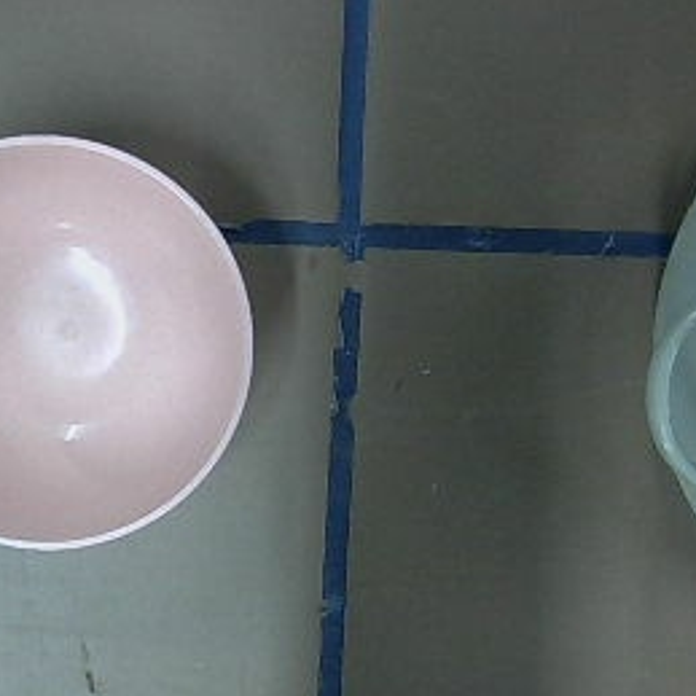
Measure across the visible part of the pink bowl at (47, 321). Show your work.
True size ~ 14.8 cm
Edge pixels: (44, 138), (44, 546)
Apparent size = 546 - 138 = 408 px
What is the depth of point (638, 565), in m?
0.523
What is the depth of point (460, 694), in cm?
53.1
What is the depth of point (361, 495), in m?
0.521
